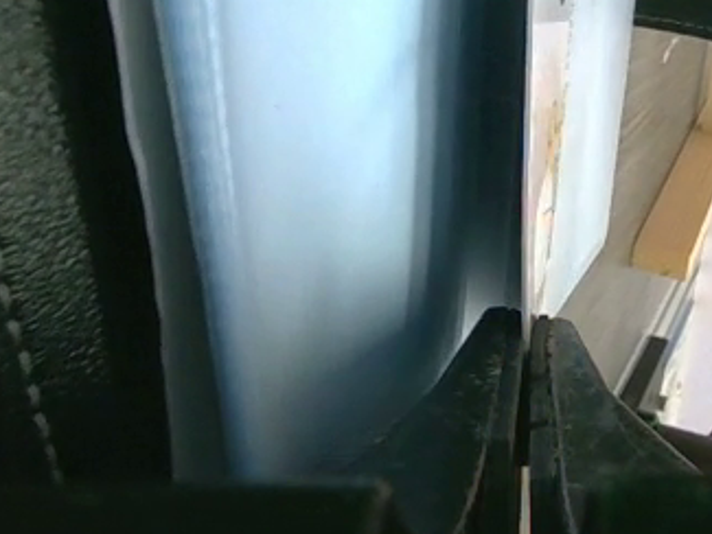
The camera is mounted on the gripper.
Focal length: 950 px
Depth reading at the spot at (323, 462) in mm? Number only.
111
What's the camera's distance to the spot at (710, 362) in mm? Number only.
710
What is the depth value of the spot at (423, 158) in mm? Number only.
119
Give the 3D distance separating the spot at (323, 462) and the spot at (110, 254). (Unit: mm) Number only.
39
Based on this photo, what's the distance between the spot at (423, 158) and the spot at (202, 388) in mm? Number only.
42
